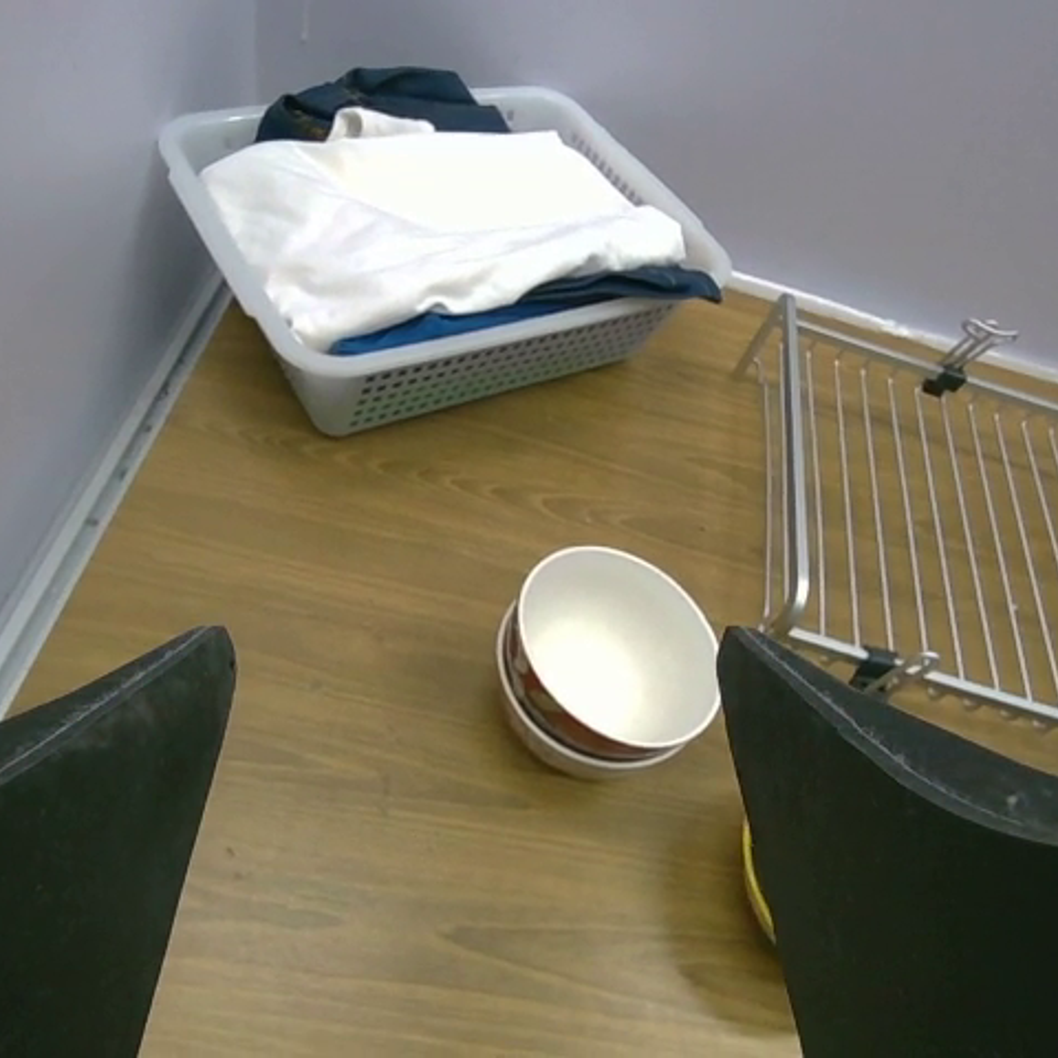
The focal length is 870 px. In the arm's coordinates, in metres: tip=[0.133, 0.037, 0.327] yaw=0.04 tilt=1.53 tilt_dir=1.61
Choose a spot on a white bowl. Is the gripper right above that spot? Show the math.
White bowl: pixel (552, 750)
Where the gripper would land: (345, 992)
Offset right in the picture ≈ 0.086 m
Offset up in the picture ≈ 0.103 m
Picture right, in the arm's axes = (cos(yaw), sin(yaw)) = (cos(0.04), sin(0.04)) = (0.999, 0.040)
Picture up, in the arm's axes = (-sin(yaw), cos(yaw)) = (-0.040, 0.999)
Move = offset right × picture right + offset up × picture up = 0.086 × (0.999, 0.040) + 0.103 × (-0.040, 0.999) = (0.082, 0.106) m
New position = tip + move = (0.133, 0.037) + (0.082, 0.106) = (0.215, 0.143) m
Distance to move = √(0.082² + 0.106²) = 0.134 m
Lined up (within 0.02 m)? 0.134 ≥ 0.02, so no
